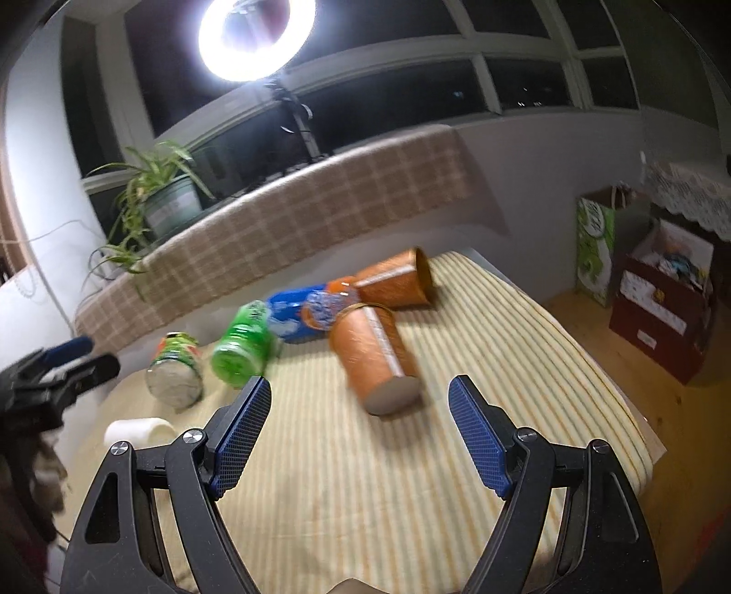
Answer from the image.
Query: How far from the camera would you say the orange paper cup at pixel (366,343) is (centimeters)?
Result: 21.9cm
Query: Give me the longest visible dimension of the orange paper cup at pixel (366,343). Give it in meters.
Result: 0.099m
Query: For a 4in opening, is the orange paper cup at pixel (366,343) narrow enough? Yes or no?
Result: yes
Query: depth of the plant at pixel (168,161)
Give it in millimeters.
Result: 400mm
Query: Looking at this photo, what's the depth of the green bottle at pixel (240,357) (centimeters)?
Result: 28.8cm
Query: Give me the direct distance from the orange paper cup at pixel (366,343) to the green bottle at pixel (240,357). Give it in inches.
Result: 6.2in
